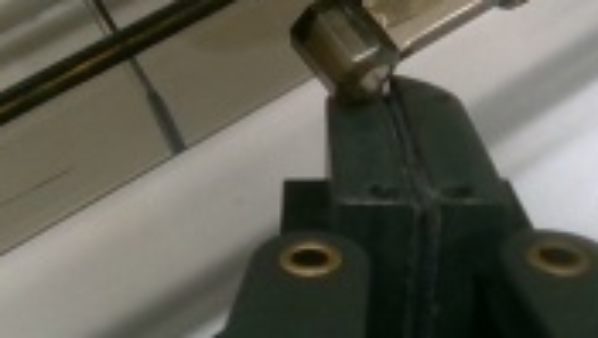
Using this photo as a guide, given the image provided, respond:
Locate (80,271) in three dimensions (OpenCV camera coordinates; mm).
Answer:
(-39, 18, 135)

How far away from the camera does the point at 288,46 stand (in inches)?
3.54

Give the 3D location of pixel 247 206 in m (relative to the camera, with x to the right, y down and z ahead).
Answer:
(-0.009, 0.007, 0.137)

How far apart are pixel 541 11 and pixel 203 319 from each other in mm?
91

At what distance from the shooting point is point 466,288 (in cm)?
8.0

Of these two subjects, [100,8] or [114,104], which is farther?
[100,8]

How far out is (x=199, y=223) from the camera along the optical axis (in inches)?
5.39

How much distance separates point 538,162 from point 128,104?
0.08 metres

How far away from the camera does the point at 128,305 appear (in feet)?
0.43

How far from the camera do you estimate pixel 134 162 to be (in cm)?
10.4

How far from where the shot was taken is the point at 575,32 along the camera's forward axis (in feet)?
0.48

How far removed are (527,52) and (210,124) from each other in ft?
0.24

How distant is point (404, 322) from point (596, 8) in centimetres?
9.9

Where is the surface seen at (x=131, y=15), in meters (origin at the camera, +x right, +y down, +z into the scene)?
(-0.036, -0.033, 0.157)

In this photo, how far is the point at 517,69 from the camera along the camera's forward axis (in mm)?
145

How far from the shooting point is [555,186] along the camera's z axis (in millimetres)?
134

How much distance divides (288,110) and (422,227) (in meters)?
0.07

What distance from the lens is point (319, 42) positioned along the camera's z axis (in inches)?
3.31

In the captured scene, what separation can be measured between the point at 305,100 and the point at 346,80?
0.216ft
